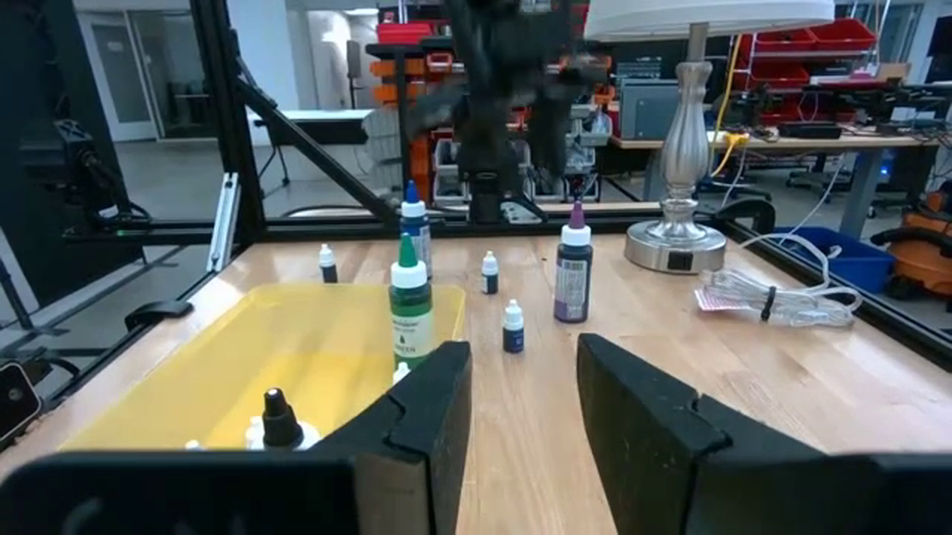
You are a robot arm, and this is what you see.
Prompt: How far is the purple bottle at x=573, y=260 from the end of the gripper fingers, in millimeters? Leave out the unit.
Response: 359

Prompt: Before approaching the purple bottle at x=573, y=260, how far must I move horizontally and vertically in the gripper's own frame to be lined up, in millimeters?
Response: right 79, down 98

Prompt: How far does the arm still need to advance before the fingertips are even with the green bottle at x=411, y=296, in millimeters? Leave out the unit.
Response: 239

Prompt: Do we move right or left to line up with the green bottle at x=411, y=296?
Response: left

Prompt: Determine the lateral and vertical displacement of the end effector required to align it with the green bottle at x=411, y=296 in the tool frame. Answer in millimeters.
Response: left 62, down 92

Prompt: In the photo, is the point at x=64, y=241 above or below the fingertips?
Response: above

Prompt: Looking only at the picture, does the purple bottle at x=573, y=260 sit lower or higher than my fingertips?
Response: higher

